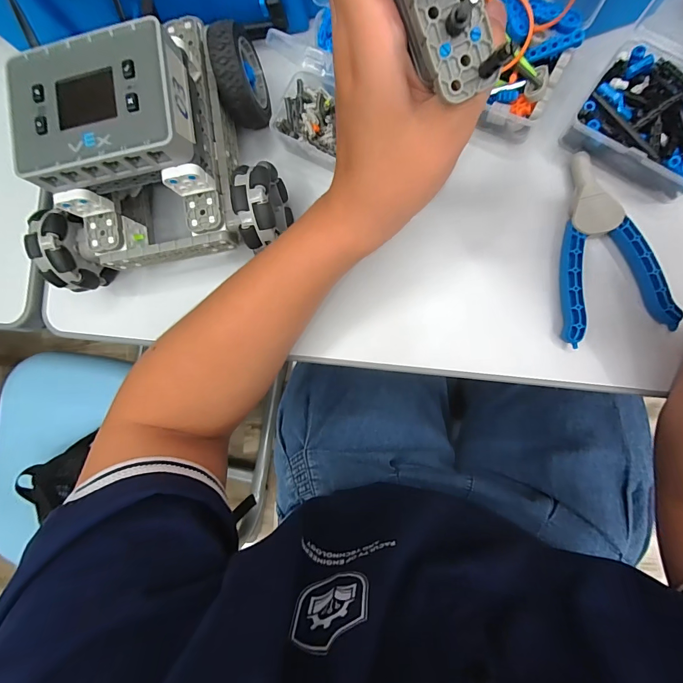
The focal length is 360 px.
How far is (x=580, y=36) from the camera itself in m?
0.219

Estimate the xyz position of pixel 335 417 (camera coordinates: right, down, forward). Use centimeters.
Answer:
(-0.7, 9.2, 43.8)

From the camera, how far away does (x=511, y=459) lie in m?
0.411

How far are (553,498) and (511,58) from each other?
15.90 inches

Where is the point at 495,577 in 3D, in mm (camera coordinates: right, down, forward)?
(101, 154, 234)

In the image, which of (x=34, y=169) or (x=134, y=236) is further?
(x=134, y=236)

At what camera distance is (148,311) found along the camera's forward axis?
1.035 feet

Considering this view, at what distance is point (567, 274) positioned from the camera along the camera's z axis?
0.244 meters

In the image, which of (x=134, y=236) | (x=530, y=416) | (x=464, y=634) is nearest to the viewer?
(x=464, y=634)

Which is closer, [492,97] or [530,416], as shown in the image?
[492,97]

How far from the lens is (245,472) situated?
92.4 centimetres

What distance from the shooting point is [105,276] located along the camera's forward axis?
0.957 feet

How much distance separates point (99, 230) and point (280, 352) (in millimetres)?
154

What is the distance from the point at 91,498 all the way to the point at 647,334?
370 mm

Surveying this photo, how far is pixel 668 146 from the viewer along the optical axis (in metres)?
0.227

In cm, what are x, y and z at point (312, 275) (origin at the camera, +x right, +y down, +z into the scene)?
(-1.6, -3.8, 20.4)

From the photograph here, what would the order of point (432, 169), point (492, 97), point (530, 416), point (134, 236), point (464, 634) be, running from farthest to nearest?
point (530, 416) → point (134, 236) → point (492, 97) → point (464, 634) → point (432, 169)

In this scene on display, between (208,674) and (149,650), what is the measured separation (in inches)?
0.96

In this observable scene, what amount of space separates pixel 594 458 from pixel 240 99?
0.478 metres

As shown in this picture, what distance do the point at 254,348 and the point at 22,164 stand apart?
0.166 meters

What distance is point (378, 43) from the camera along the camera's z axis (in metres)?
0.139

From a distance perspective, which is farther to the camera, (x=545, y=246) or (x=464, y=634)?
(x=545, y=246)

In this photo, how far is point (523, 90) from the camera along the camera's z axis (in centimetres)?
23.7
